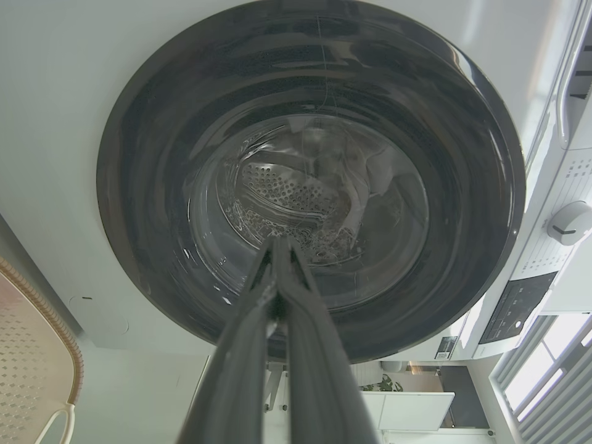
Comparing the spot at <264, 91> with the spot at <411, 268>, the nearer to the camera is the spot at <264, 91>.
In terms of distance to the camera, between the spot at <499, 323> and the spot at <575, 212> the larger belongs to the spot at <499, 323>.
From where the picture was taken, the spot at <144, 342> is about 55 cm away.
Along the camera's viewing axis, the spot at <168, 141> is 32 cm out.
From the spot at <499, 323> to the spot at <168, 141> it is 54 cm.
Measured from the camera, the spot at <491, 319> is 47 cm away.
